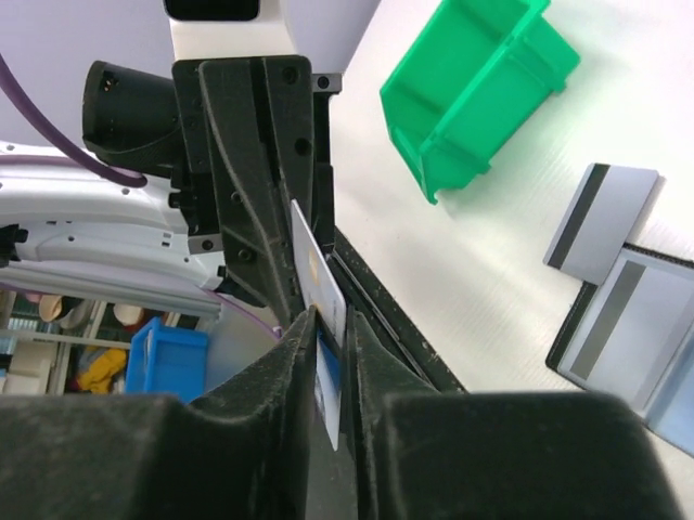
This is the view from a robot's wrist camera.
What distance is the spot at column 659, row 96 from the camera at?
About 11.6 inches
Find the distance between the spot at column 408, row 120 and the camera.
About 17.3 inches
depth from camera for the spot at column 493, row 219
About 15.1 inches
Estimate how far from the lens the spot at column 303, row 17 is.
About 26.5 inches
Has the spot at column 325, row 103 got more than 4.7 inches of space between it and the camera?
Yes
